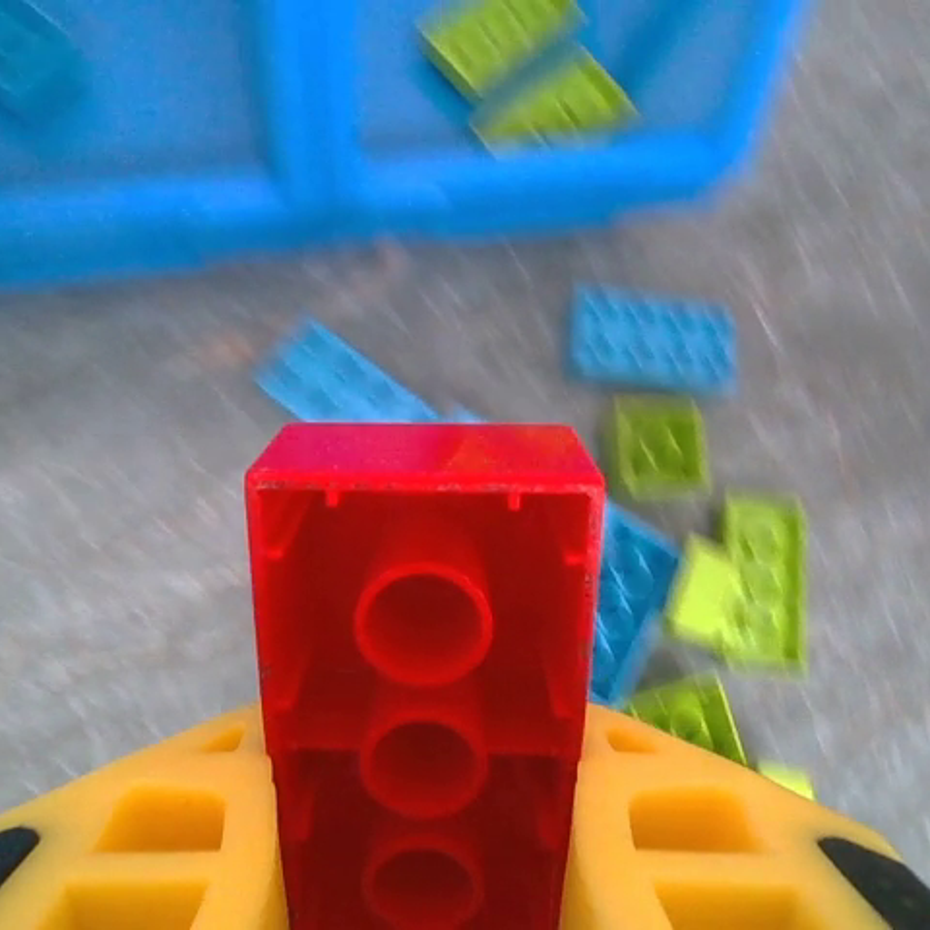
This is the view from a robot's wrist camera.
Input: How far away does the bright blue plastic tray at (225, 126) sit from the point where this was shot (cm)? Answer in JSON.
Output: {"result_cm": 29.8}
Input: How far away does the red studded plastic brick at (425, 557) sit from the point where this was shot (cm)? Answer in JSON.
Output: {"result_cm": 6.5}
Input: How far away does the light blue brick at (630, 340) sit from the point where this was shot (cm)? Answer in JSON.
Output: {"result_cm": 29.1}
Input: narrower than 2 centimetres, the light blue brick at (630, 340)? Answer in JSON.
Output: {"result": false}
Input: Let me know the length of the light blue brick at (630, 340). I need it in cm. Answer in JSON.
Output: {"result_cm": 6.7}
